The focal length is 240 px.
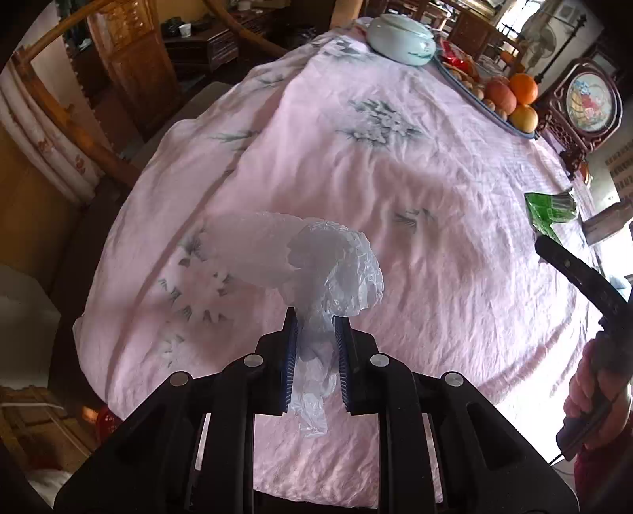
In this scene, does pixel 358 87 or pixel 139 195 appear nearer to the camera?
pixel 139 195

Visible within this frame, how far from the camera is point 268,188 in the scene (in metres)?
0.193

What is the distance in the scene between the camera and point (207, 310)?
0.151 meters

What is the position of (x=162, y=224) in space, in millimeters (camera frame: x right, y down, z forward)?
(-115, -21, 156)

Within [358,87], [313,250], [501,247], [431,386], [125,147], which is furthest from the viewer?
[125,147]

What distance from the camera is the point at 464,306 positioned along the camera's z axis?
19.3 cm

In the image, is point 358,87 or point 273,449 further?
point 358,87

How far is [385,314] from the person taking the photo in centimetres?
17.9

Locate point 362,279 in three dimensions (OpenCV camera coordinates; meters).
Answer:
(0.020, 0.011, 0.103)

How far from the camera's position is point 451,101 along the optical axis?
316 millimetres

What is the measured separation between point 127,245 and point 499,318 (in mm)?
348

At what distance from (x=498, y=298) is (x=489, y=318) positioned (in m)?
0.027

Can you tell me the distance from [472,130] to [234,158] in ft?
1.175

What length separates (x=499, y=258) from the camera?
21.9 centimetres

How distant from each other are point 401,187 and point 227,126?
6.92 inches

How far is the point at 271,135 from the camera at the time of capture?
19.1 centimetres

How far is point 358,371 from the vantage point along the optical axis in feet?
0.233

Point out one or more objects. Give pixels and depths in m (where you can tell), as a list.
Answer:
- pink tablecloth (356, 158): 0.223 m
- crumpled clear plastic bag (317, 269)
